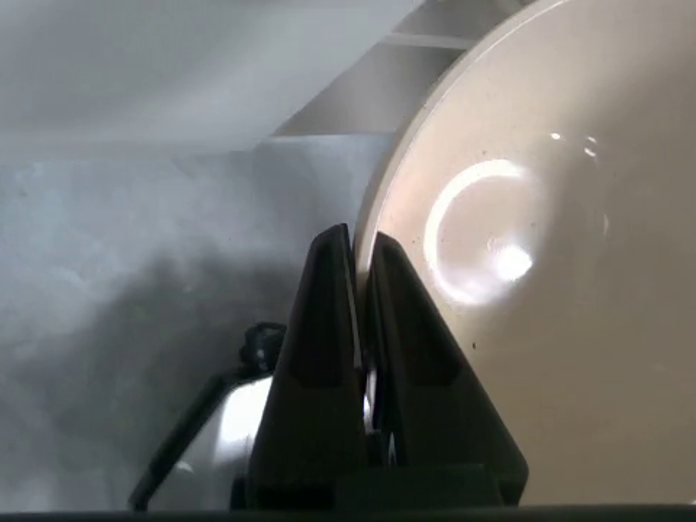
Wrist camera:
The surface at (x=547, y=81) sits 14 cm from the camera.
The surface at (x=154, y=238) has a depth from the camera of 67 cm.
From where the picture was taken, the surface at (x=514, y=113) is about 15 cm away.
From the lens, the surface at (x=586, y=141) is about 16 cm away.
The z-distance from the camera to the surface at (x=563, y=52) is 13 cm.
